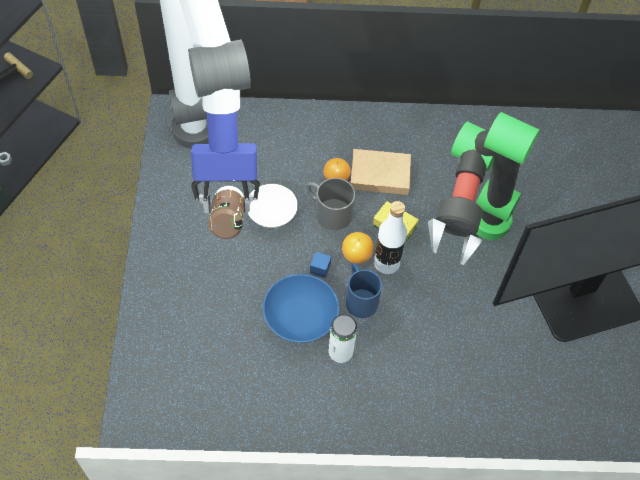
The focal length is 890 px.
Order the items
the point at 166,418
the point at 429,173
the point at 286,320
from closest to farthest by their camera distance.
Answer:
the point at 166,418
the point at 286,320
the point at 429,173

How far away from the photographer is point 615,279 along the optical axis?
2.035 metres

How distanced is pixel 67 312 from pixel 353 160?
3.473 feet

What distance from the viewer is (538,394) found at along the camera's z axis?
74.60 inches

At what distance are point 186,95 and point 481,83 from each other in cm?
76.6

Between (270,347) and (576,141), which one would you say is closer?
(270,347)

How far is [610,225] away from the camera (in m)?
1.709

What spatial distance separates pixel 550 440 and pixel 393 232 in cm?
53.8

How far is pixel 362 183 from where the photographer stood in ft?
6.978

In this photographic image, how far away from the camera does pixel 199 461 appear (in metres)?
1.667

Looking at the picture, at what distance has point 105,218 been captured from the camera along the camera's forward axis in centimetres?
284.3

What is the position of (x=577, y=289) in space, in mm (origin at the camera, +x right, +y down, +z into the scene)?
(570, 110, 1979)

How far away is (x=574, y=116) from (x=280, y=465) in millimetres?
1205

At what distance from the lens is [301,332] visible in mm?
1947

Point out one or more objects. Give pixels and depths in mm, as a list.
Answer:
- block (320, 264): 1998 mm
- box (381, 171): 2147 mm

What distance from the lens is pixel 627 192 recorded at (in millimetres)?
2174

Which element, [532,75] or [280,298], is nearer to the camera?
[280,298]

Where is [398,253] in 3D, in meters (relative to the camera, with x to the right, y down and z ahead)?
(0.173, 0.030, 1.964)
